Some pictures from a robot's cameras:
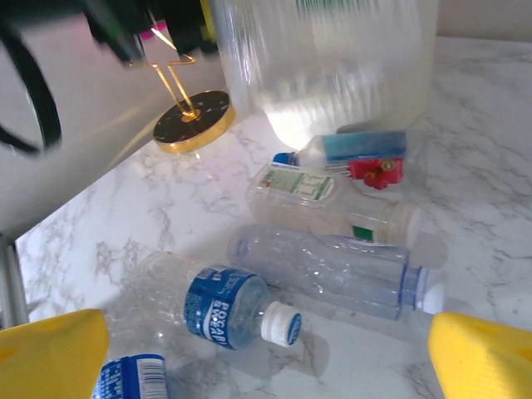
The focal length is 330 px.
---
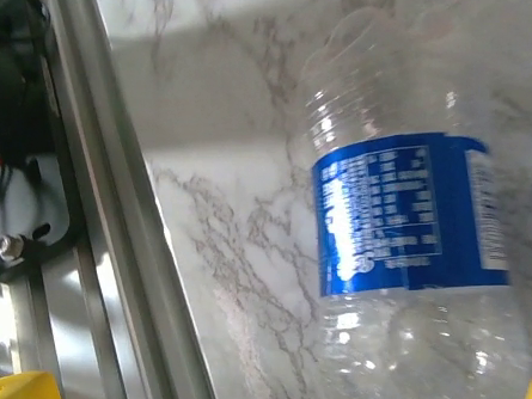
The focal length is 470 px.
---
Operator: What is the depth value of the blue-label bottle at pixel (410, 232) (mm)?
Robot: 120mm
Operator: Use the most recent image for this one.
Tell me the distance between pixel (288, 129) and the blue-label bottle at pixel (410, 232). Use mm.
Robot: 103mm
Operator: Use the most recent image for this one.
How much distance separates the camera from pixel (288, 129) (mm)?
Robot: 211mm
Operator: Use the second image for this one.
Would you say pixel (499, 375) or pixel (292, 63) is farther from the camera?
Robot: pixel (292, 63)
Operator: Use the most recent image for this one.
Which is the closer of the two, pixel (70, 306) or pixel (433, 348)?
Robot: pixel (433, 348)
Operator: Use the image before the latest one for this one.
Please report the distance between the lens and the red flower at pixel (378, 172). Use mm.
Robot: 318mm
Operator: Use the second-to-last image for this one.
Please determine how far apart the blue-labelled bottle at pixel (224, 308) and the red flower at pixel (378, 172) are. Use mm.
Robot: 191mm
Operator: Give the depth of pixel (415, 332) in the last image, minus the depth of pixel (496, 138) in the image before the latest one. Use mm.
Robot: -229mm
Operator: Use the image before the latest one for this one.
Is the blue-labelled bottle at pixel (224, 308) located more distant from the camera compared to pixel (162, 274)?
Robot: no
